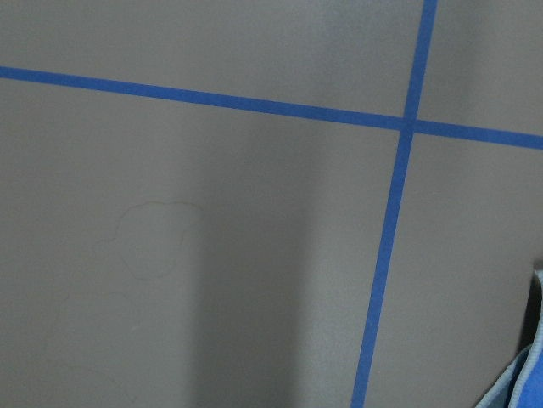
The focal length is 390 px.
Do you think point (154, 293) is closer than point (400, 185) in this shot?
No

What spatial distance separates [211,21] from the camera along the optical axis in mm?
326

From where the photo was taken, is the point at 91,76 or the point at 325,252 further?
the point at 91,76

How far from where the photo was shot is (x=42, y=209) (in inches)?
14.11

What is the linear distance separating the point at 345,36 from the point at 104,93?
211 mm

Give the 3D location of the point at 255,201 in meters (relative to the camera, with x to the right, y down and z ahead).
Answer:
(-0.014, -0.001, 0.328)

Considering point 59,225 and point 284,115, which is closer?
point 284,115

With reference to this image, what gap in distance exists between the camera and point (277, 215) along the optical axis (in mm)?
326

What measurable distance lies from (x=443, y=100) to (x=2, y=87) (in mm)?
384

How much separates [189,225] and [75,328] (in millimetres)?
146

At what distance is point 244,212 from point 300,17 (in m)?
0.16

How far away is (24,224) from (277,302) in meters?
0.24

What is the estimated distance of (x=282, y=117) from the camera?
1.053 feet

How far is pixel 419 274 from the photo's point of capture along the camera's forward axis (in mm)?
311

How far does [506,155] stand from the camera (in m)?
0.30

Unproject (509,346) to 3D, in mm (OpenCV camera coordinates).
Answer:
(183, 111, 303)

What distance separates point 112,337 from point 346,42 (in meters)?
0.32

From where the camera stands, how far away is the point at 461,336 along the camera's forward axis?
0.31 metres

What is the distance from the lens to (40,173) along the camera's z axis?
357 millimetres

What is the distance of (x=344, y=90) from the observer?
0.31 m

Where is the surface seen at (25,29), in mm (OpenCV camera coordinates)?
(-222, -156, 352)
